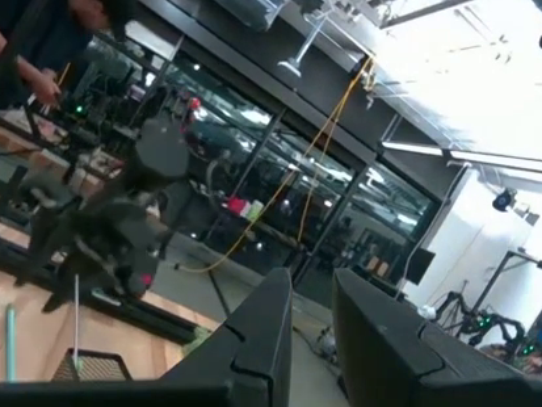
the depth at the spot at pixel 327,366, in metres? 4.095 m
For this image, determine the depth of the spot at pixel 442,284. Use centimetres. 457.7 cm
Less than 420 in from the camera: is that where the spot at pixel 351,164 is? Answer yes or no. yes
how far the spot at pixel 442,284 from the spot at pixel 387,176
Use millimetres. 1326 mm
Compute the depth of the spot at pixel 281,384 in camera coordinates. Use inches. 2.6 in
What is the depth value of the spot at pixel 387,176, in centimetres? 483.8 cm
